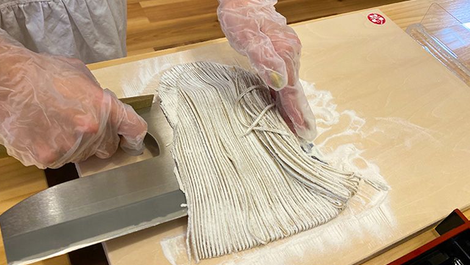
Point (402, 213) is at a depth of 62.5 centimetres.
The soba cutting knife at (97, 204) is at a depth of 56.3 centimetres.
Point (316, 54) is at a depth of 77.0 centimetres.
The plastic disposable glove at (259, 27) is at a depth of 67.2 centimetres.
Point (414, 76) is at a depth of 76.7 centimetres.
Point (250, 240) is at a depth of 57.5 centimetres.
